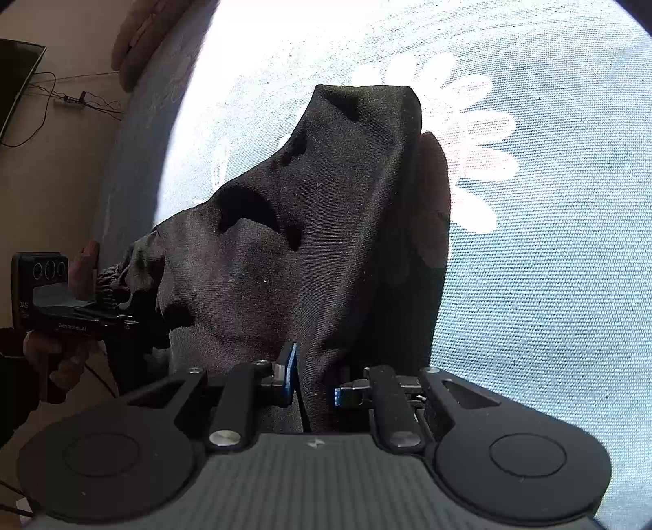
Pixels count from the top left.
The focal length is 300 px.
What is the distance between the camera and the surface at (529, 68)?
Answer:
The surface at (529, 68) sits about 10.0 cm away.
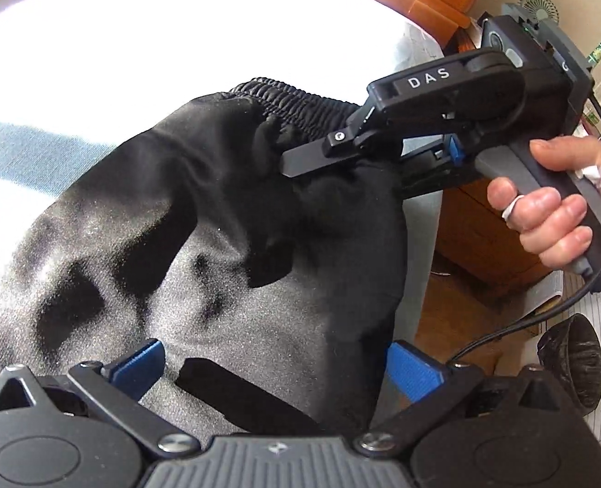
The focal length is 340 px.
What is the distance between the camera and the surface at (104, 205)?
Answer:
The surface at (104, 205) sits about 16.8 cm away.
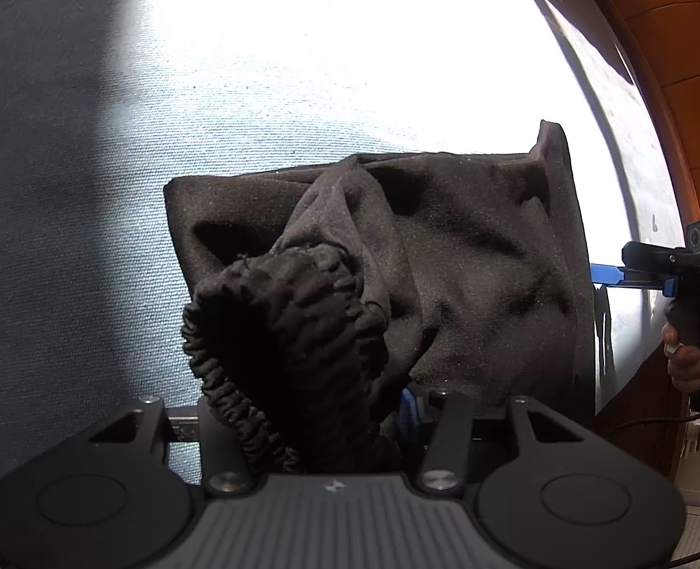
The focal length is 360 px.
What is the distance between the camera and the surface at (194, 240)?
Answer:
The surface at (194, 240) sits about 11.3 cm away.
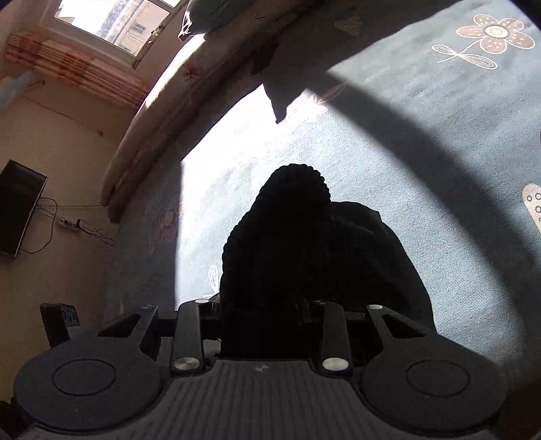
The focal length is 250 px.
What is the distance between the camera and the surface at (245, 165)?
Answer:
The surface at (245, 165) sits about 54.0 cm away.
